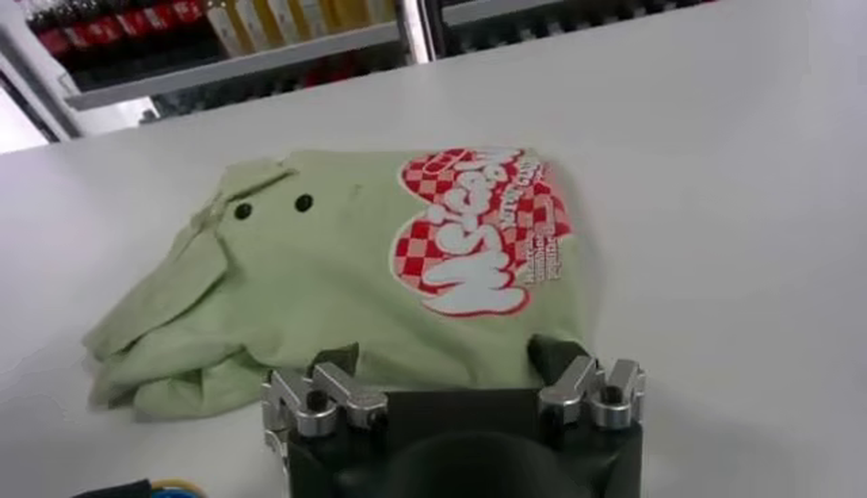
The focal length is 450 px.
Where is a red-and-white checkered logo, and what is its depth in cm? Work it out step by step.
Pixel: (489, 230)
Opposite edges: (398, 232), (569, 232)
Size in pixels = 569 − 398 = 171 px
Actual size ≈ 10.2 cm
Distance from the camera = focal length × actual size / size in pixels = 450 × 10.2 / 171 = 26.8 cm
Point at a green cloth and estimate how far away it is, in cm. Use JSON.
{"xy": [369, 251], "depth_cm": 27.6}
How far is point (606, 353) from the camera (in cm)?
22.5
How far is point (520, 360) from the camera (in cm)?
24.0
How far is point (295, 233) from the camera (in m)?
0.296
